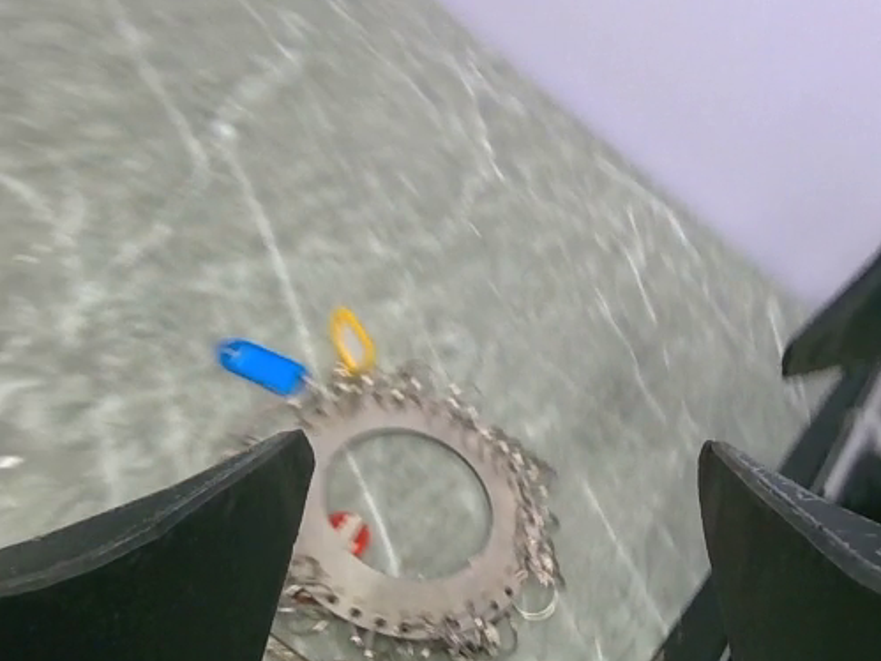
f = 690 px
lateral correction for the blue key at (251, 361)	141 millimeters left
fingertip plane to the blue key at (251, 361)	149 millimeters
